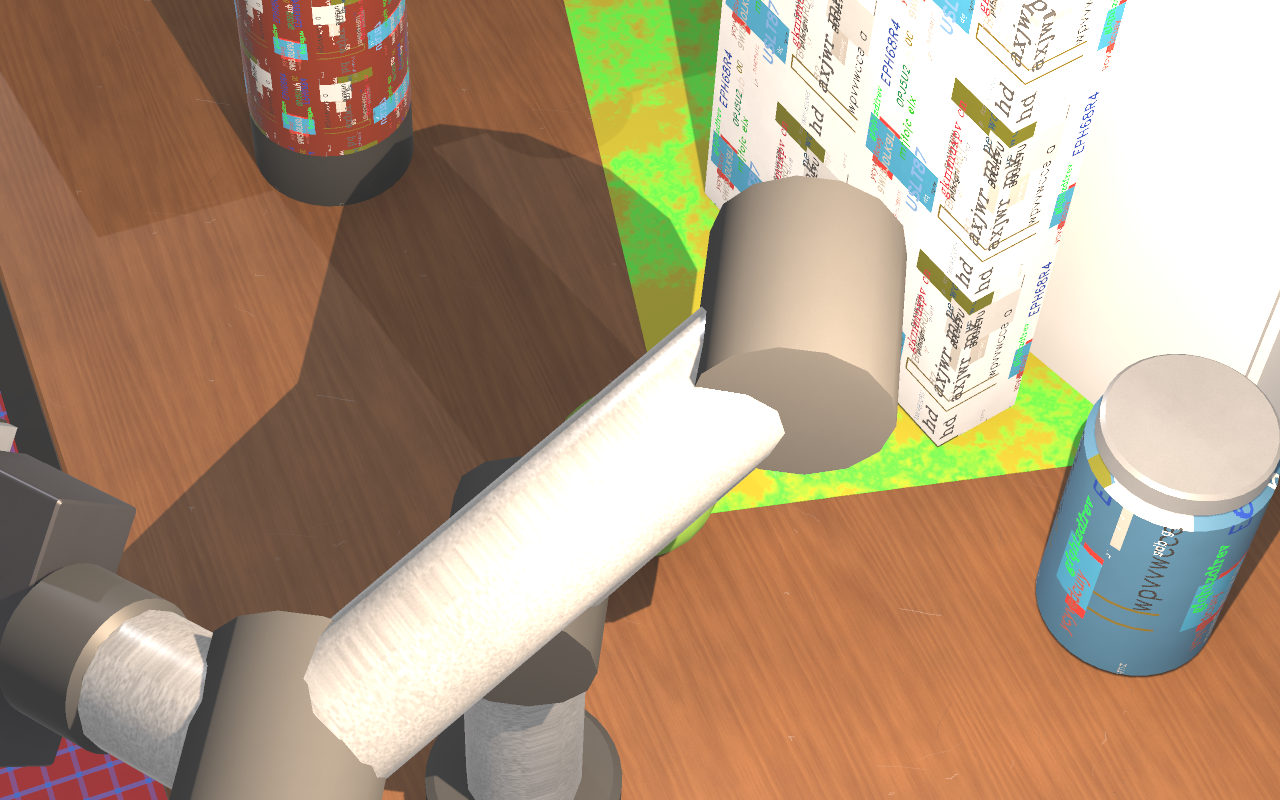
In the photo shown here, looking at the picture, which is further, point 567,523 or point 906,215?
point 906,215

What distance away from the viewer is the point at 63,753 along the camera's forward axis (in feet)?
6.86

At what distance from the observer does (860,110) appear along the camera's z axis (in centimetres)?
111.4

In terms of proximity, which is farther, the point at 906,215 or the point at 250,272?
the point at 250,272

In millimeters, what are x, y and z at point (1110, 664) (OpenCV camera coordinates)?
(223, 125, 1112)

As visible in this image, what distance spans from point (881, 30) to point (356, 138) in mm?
316

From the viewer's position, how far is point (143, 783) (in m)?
2.08

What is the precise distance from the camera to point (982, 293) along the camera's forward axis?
1104 millimetres

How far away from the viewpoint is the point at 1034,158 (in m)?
1.04

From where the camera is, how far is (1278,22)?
97.5cm

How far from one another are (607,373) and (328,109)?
200mm

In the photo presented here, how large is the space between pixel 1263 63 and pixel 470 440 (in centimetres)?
43.3

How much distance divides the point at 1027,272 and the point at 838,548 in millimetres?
165

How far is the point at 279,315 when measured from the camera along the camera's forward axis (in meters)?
1.24

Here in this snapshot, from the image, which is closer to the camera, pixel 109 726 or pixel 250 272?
pixel 109 726

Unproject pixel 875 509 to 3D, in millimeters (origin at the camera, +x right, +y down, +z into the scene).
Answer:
(118, 55, 1175)

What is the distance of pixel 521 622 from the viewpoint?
744mm

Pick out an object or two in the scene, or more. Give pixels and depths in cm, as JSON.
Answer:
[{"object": "jar", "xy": [1158, 513], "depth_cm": 101.9}]
